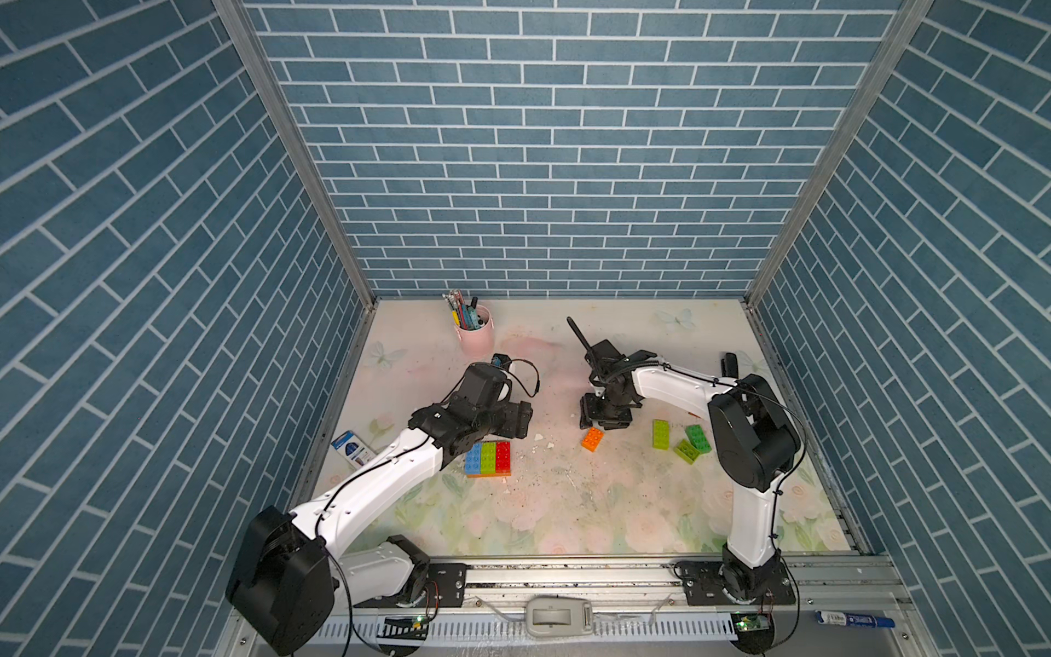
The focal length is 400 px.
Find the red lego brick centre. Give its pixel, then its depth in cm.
(504, 459), 87.5 cm
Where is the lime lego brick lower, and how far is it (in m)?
(660, 428), 0.951 m
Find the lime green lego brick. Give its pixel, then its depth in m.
(488, 451), 0.885 m
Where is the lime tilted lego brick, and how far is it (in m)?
(685, 449), 0.910 m
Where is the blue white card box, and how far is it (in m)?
(356, 453), 0.906 m
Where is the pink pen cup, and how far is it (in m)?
(477, 343), 1.064 m
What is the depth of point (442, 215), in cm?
104.3
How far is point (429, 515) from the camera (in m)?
0.839
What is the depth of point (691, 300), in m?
1.286
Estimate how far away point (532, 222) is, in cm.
106.0
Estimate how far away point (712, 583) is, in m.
0.745
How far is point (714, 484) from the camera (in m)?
0.885
